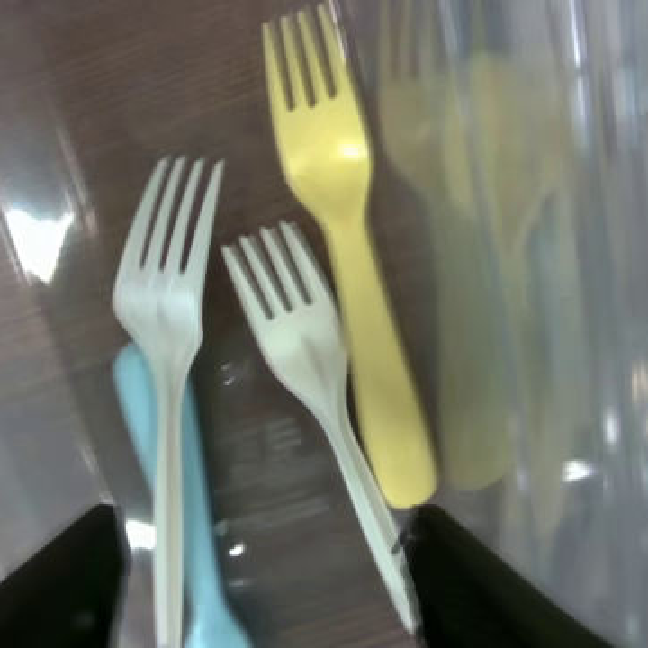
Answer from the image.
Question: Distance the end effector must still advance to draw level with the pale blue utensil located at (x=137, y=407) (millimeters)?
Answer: 88 mm

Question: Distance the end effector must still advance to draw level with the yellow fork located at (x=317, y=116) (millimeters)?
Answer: 110 mm

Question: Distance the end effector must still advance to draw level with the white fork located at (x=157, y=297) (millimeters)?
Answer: 95 mm

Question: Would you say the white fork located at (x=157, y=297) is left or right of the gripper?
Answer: Left

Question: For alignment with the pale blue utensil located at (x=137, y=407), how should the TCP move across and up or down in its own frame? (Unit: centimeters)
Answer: 4.3 cm to the left, 3.5 cm down

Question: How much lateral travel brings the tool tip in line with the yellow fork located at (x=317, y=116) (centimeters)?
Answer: 1.4 cm to the right

